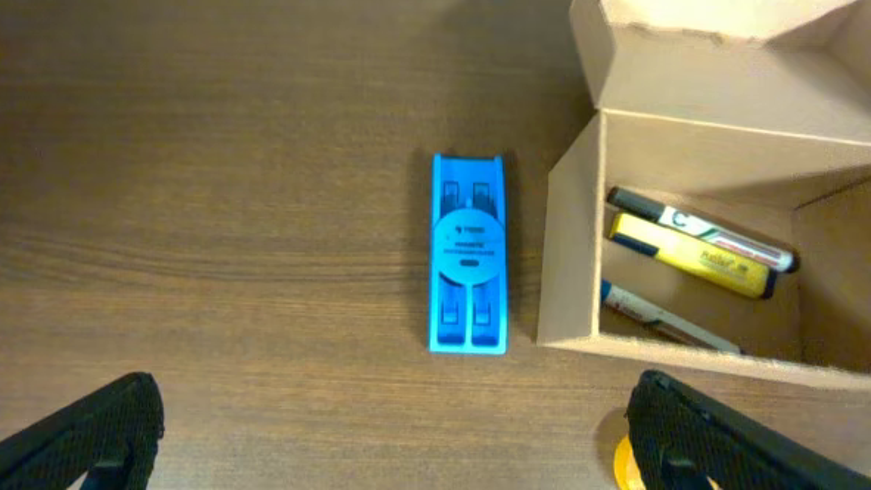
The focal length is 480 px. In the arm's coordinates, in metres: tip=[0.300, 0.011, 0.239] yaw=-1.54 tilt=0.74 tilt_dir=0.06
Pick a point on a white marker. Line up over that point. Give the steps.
White marker: at (780, 260)
Spot straight below the gripper: (405, 374)
Gap right in the picture ≈ 0.273 m
Gap up in the picture ≈ 0.082 m
Picture right, in the arm's axes = (cos(yaw), sin(yaw)) = (cos(-1.54), sin(-1.54)) = (0.031, -1.000)
Picture up, in the arm's axes = (-sin(yaw), cos(yaw)) = (1.000, 0.031)
Move = gap right * picture right + gap up * picture up = 0.273 * (0.031, -1.000) + 0.082 * (1.000, 0.031) = (0.090, -0.270) m
New position = tip + move = (0.300, 0.011) + (0.090, -0.270) = (0.390, -0.259) m
Length of the move = sqrt(0.090^2 + (-0.270)^2) = 0.285 m
Already lined up (within 0.02 m)? 0.285 >= 0.02, so no
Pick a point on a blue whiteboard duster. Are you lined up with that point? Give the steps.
Blue whiteboard duster: at (469, 238)
Spot straight below the gripper: (405, 374)
Gap right in the picture ≈ 0.044 m
Gap up in the picture ≈ 0.094 m
Picture right, in the arm's axes = (cos(yaw), sin(yaw)) = (cos(-1.54), sin(-1.54)) = (0.031, -1.000)
Picture up, in the arm's axes = (-sin(yaw), cos(yaw)) = (1.000, 0.031)
Move = gap right * picture right + gap up * picture up = 0.044 * (0.031, -1.000) + 0.094 * (1.000, 0.031) = (0.095, -0.041) m
New position = tip + move = (0.300, 0.011) + (0.095, -0.041) = (0.395, -0.030) m
Length of the move = sqrt(0.095^2 + (-0.041)^2) = 0.103 m
Lined up (within 0.02 m)? 0.103 >= 0.02, so no
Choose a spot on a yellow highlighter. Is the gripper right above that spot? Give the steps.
Yellow highlighter: at (709, 261)
Spot straight below the gripper: (405, 374)
Gap right in the picture ≈ 0.222 m
Gap up in the picture ≈ 0.080 m
Picture right, in the arm's axes = (cos(yaw), sin(yaw)) = (cos(-1.54), sin(-1.54)) = (0.031, -1.000)
Picture up, in the arm's axes = (-sin(yaw), cos(yaw)) = (1.000, 0.031)
Move = gap right * picture right + gap up * picture up = 0.222 * (0.031, -1.000) + 0.080 * (1.000, 0.031) = (0.087, -0.220) m
New position = tip + move = (0.300, 0.011) + (0.087, -0.220) = (0.387, -0.209) m
Length of the move = sqrt(0.087^2 + (-0.220)^2) = 0.237 m
Lined up (within 0.02 m)? 0.237 >= 0.02, so no
